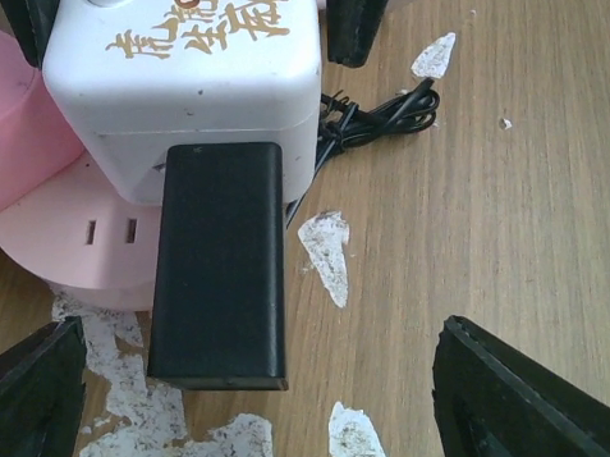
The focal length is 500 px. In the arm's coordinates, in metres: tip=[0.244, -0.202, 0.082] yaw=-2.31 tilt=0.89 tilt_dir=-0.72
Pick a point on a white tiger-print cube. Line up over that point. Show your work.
White tiger-print cube: pixel (187, 1)
Going straight down, the gripper lands at: (257, 351)
Gap right in the image ≈ -0.013 m
Gap up in the image ≈ 0.065 m
Image right, in the arm's axes = (cos(yaw), sin(yaw)) = (cos(-2.31), sin(-2.31)) = (-0.674, -0.739)
Image up, in the arm's axes = (-sin(yaw), cos(yaw)) = (0.739, -0.674)
Move = gap right · image right + gap up · image up = -0.013 · (-0.674, -0.739) + 0.065 · (0.739, -0.674) = (0.057, -0.034) m
Target = tip + move = (0.244, -0.202) + (0.057, -0.034) = (0.301, -0.236) m
Length of the move = √(0.057² + (-0.034)²) = 0.066 m
Lined up already (within 0.02 m)? 0.066 ≥ 0.02, so no
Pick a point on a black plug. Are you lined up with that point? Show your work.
Black plug: pixel (221, 268)
Going straight down, the gripper lands at: (257, 351)
Gap right in the image ≈ -0.006 m
Gap up in the image ≈ 0.014 m
Image right, in the arm's axes = (cos(yaw), sin(yaw)) = (cos(-2.31), sin(-2.31)) = (-0.674, -0.739)
Image up, in the arm's axes = (-sin(yaw), cos(yaw)) = (0.739, -0.674)
Move = gap right · image right + gap up · image up = -0.006 · (-0.674, -0.739) + 0.014 · (0.739, -0.674) = (0.014, -0.005) m
Target = tip + move = (0.244, -0.202) + (0.014, -0.005) = (0.258, -0.207) m
Length of the move = √(0.014² + (-0.005)²) = 0.015 m
Lined up (within 0.02 m)? 0.015 < 0.02, so yes
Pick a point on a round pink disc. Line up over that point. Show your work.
Round pink disc: pixel (51, 242)
Going straight down, the gripper lands at: (257, 351)
Gap right in the image ≈ -0.062 m
Gap up in the image ≈ 0.035 m
Image right, in the arm's axes = (cos(yaw), sin(yaw)) = (cos(-2.31), sin(-2.31)) = (-0.674, -0.739)
Image up, in the arm's axes = (-sin(yaw), cos(yaw)) = (0.739, -0.674)
Move = gap right · image right + gap up · image up = -0.062 · (-0.674, -0.739) + 0.035 · (0.739, -0.674) = (0.068, 0.022) m
Target = tip + move = (0.244, -0.202) + (0.068, 0.022) = (0.312, -0.180) m
Length of the move = √(0.068² + 0.022²) = 0.071 m
Lined up already (within 0.02 m)? 0.071 ≥ 0.02, so no
